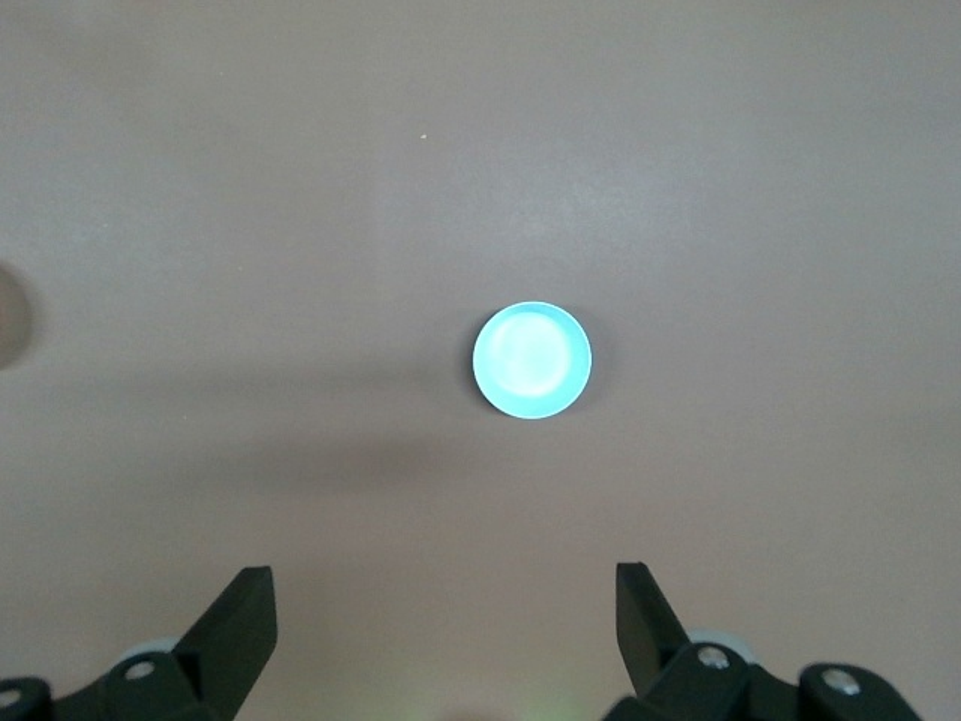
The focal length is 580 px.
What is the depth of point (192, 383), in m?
0.629
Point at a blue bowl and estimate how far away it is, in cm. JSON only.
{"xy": [532, 349], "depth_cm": 62.0}
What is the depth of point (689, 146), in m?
0.599
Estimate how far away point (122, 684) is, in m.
0.100
